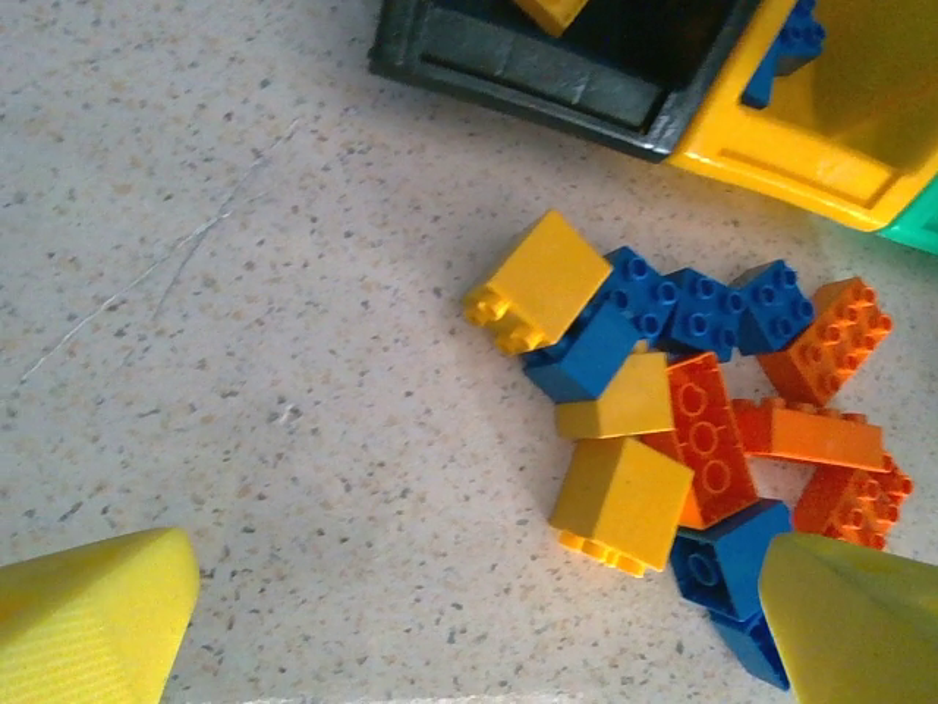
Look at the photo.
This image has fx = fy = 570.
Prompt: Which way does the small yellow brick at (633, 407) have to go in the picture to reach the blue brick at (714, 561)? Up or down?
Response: down

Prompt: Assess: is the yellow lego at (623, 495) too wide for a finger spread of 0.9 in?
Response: yes

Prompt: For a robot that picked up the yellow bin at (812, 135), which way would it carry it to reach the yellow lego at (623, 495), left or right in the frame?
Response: left

